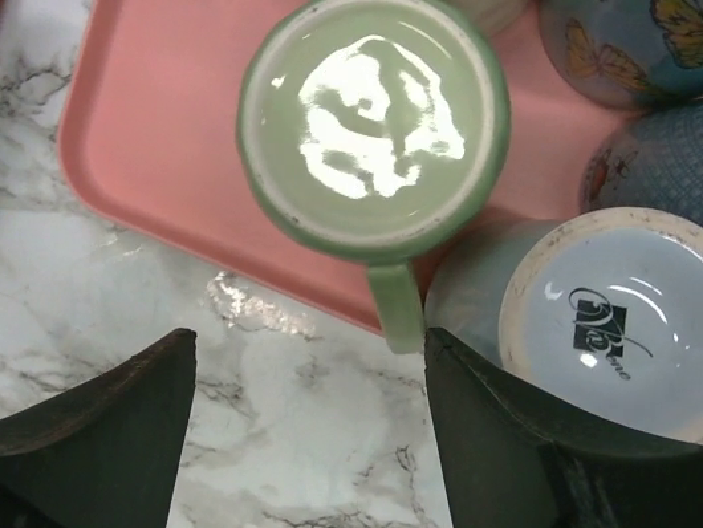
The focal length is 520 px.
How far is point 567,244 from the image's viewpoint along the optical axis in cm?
13.6

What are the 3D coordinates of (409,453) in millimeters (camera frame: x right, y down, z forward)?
(28, 92, 252)

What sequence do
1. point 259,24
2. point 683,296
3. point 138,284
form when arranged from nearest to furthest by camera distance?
1. point 683,296
2. point 259,24
3. point 138,284

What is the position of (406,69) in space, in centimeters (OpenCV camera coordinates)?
(1.5, -5.3, 14.4)

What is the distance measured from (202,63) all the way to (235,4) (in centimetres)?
3.0

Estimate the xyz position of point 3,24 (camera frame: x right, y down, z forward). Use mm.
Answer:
(-173, -119, 250)

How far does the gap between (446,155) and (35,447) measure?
0.384ft

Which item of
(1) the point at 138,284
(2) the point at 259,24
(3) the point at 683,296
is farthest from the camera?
(1) the point at 138,284

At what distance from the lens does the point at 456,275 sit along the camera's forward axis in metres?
0.197

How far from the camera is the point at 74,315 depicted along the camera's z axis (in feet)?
0.867

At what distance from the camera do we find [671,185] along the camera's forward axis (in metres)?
0.161

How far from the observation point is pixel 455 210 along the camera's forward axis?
0.147 meters

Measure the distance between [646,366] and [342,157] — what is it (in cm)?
9.9

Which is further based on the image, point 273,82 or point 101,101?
point 101,101

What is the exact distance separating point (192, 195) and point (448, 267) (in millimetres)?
125

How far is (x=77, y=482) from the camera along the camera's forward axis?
0.077 meters

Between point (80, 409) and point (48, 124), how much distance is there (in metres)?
0.219

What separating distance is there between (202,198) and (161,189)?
21 mm

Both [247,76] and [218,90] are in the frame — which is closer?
[247,76]

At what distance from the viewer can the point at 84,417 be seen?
8.4 centimetres

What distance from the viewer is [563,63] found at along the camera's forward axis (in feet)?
0.698

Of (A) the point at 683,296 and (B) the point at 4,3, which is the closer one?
(A) the point at 683,296

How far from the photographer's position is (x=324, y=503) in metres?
0.260
